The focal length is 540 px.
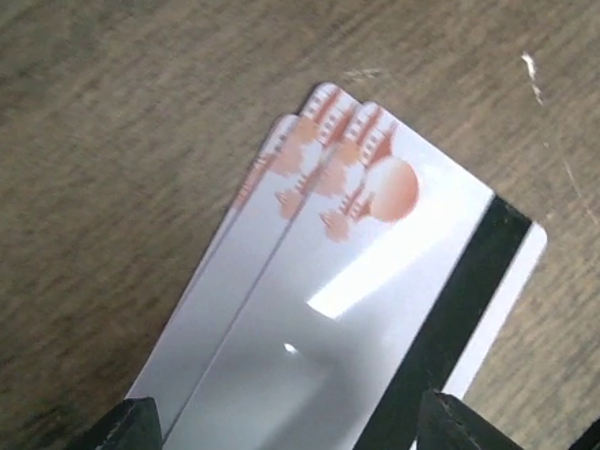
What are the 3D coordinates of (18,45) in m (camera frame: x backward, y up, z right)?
(-0.086, 0.029, -0.046)

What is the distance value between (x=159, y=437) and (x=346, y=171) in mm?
60

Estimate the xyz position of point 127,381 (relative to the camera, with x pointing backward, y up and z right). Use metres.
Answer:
(-0.096, -0.029, -0.032)

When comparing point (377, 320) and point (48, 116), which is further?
point (377, 320)

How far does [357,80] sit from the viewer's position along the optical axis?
10.5 cm

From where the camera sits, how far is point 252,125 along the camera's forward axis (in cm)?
9.9

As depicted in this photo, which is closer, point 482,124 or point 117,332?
point 117,332

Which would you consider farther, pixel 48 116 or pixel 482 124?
pixel 482 124

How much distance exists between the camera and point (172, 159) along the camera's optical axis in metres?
0.10

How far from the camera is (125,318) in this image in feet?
0.31

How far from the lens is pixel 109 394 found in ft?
0.31

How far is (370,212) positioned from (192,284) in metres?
0.04

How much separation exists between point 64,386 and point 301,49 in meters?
0.07

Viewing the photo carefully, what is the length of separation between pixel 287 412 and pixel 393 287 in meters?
0.03

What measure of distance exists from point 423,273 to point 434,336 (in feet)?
0.05

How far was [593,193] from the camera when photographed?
12.7 cm

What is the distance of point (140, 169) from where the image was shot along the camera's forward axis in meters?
0.09

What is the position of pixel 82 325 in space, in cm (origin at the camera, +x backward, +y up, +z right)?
(-9.3, -1.8, -3.9)

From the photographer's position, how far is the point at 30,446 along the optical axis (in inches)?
3.61

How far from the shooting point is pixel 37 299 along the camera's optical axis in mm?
90

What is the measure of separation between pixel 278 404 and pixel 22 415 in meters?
0.05
